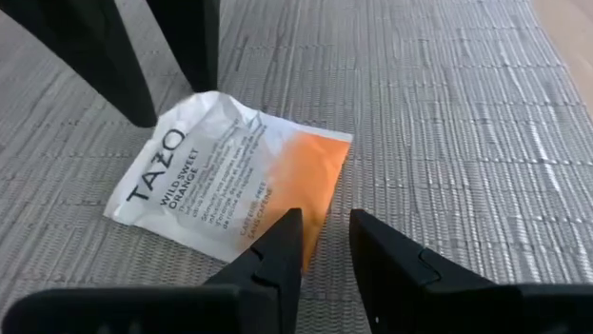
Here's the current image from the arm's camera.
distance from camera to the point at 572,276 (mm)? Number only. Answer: 88
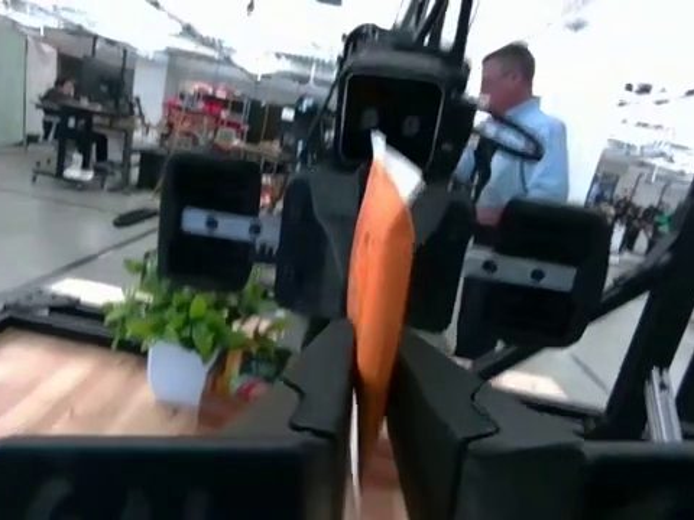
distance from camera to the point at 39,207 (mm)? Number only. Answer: 4311
